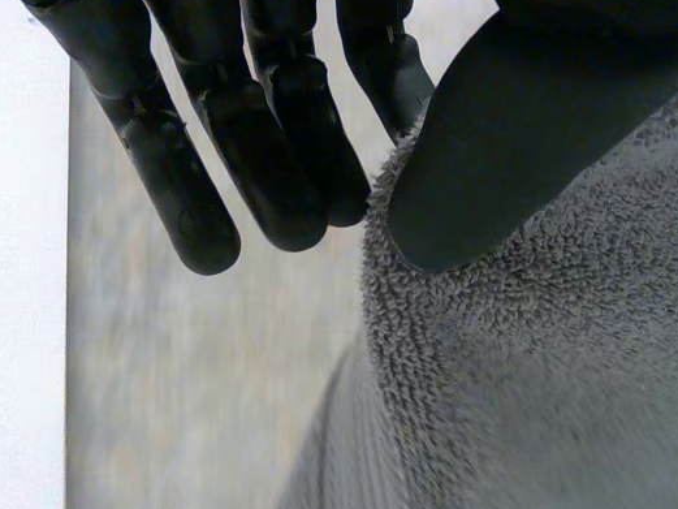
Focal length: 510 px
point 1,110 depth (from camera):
53 cm
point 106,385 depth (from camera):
60 cm
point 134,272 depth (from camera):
61 cm
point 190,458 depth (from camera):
59 cm
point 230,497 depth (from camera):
59 cm
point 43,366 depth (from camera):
56 cm
